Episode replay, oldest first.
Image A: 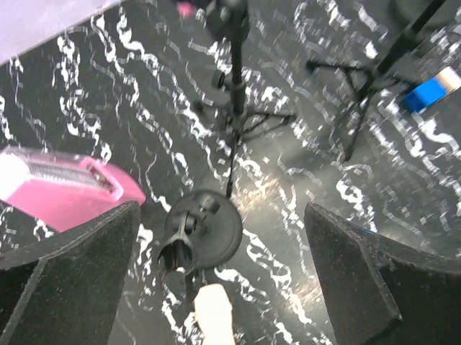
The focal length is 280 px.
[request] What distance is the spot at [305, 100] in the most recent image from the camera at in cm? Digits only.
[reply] 46.2
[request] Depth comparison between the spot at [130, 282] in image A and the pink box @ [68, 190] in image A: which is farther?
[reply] spot at [130, 282] in image A
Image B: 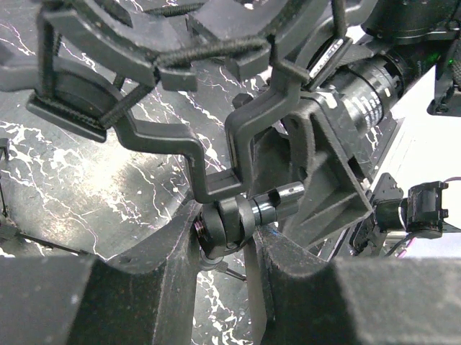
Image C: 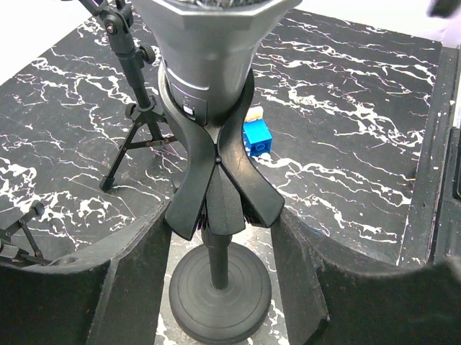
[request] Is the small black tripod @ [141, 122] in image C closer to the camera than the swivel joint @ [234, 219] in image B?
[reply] no
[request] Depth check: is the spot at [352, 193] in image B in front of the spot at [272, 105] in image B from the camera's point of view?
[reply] no
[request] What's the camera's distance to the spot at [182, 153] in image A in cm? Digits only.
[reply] 45.2
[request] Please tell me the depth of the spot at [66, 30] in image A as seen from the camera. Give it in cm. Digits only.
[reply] 52.2
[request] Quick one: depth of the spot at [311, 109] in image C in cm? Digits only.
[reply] 45.6
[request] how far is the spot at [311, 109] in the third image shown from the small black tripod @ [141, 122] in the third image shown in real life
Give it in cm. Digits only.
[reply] 26.8
